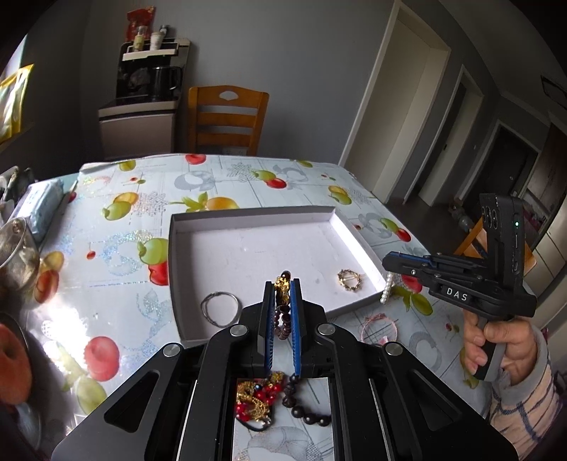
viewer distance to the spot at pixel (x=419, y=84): 61.8 in
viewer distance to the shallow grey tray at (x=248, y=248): 12.9 in
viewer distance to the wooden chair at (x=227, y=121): 40.0 in
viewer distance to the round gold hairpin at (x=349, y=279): 12.8 in
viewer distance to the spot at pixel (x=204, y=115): 37.1 in
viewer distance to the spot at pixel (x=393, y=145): 82.1 in
